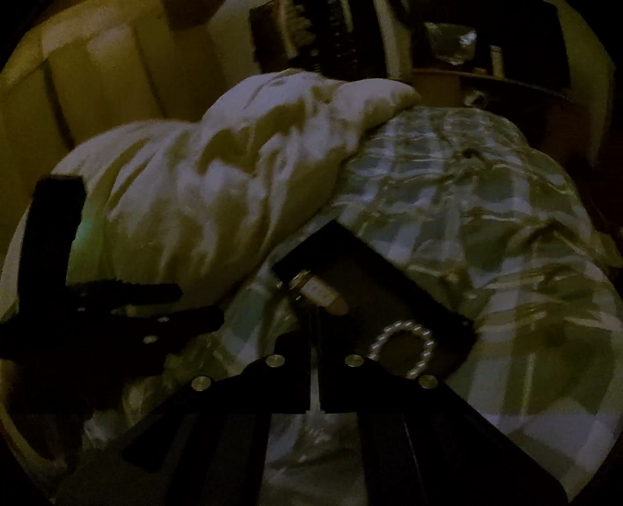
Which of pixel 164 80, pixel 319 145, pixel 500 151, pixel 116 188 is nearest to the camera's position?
pixel 116 188

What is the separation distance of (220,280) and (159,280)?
0.078 m

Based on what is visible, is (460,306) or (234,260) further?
(234,260)

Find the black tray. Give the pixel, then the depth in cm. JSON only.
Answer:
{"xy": [389, 280], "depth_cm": 21.6}

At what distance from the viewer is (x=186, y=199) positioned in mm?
258

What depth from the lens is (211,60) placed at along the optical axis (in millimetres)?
1798

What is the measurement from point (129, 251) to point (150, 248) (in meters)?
0.027

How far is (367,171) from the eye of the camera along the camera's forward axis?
411mm

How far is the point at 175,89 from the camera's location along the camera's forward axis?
1.483 m

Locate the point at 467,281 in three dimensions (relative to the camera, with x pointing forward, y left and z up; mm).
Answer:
(189, -146, -29)

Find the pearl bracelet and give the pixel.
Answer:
(405, 326)

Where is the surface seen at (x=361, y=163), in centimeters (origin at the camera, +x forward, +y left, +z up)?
(43.7, -9.8, 17.0)

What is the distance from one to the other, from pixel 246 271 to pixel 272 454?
0.735ft

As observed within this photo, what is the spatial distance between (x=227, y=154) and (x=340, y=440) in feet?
1.236

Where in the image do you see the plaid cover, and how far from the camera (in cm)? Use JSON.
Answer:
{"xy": [487, 195], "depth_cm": 22.3}

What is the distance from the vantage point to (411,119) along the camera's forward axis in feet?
1.737

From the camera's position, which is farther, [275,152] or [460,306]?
[275,152]

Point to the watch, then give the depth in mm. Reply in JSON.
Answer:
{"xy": [323, 292], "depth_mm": 202}

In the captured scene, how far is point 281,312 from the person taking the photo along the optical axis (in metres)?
0.268

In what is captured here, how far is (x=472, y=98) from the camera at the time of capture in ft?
3.148

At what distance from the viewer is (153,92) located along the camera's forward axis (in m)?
1.256

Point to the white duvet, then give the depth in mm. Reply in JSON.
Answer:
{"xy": [214, 195], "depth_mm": 276}
